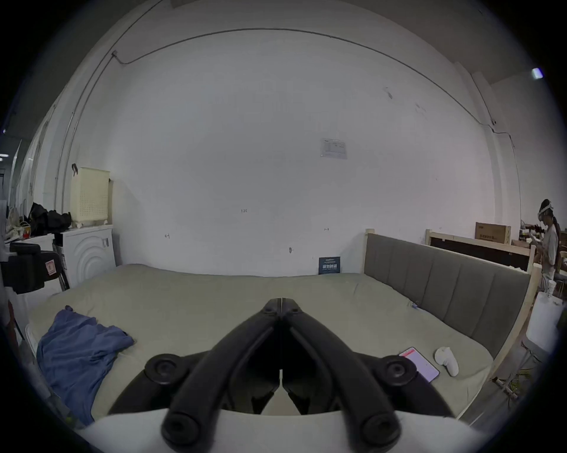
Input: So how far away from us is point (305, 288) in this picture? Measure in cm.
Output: The camera depth at point (305, 288) is 93.5 cm.
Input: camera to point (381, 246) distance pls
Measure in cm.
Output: Point (381, 246) sits 98.0 cm from the camera.
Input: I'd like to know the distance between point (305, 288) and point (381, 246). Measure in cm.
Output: The real-world distance between point (305, 288) and point (381, 246) is approximately 56.4 cm.
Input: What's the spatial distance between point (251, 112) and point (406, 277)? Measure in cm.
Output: The distance of point (251, 112) from point (406, 277) is about 151.5 cm.
